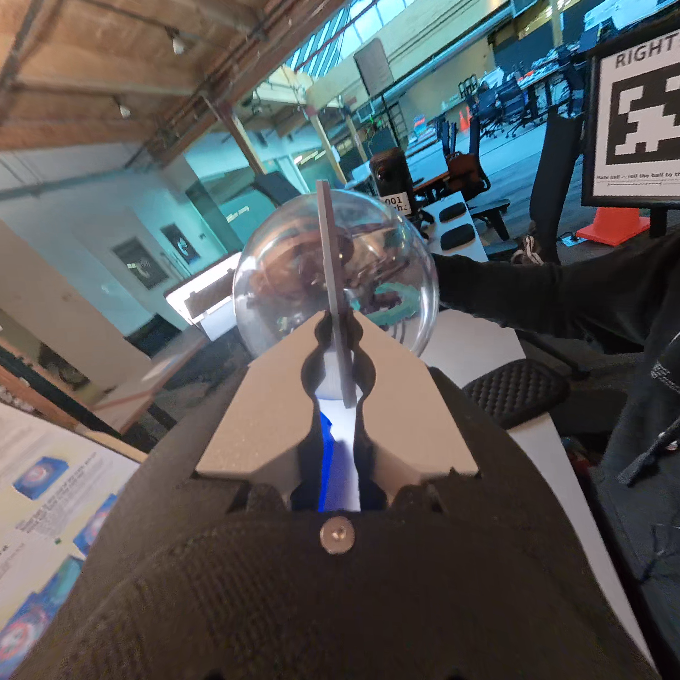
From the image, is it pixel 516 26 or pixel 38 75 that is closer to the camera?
pixel 38 75

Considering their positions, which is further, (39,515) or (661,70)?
(661,70)

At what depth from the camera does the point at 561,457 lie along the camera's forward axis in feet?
1.42

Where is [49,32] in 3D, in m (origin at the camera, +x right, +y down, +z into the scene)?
(-2.682, -2.842, 2.633)

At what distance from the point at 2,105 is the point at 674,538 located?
5539 millimetres

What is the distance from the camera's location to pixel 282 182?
1377mm

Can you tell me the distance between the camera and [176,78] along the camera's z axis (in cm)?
401.7

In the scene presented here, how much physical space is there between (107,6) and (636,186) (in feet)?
14.92

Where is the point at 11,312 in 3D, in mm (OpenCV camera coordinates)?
(-4935, -407, 4291)

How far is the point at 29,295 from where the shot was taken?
4.12m

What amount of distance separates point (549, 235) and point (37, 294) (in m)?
5.96

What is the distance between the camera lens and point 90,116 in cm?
400.5

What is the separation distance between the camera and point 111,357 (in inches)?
183.65

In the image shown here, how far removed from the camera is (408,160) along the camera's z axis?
443.0 centimetres

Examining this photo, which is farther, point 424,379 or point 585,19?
point 585,19

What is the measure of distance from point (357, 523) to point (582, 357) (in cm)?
177.4

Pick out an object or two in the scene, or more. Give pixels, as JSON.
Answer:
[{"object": "ring", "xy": [329, 250]}]

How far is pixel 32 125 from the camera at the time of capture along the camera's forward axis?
11.513 feet
